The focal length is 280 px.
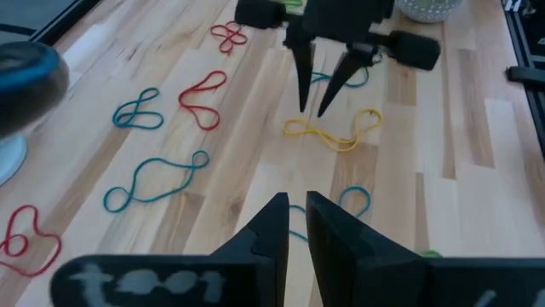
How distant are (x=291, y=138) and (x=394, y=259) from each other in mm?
289

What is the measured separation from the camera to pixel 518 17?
0.460 m

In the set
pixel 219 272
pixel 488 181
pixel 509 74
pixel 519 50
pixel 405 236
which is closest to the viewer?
pixel 219 272

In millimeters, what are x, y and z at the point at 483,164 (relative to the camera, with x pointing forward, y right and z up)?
(316, 242, -9)

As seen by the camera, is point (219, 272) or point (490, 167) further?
point (490, 167)

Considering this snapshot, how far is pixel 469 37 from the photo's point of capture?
43.5cm

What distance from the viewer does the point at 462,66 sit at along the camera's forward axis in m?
0.402

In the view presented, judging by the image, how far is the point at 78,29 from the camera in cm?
47.9

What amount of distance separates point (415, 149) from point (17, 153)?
484 mm

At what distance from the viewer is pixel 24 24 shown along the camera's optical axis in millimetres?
480

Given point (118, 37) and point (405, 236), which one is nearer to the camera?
point (405, 236)

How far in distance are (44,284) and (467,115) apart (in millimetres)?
512

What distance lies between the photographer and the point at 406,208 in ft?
0.958

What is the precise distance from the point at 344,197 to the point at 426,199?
8.8cm

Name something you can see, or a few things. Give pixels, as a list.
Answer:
- yellow band (332,137)

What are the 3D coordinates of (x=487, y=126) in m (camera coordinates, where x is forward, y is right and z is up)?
(0.344, 0.269, 0.037)

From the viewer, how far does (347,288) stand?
0.065 m

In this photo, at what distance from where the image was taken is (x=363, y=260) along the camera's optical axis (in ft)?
0.192
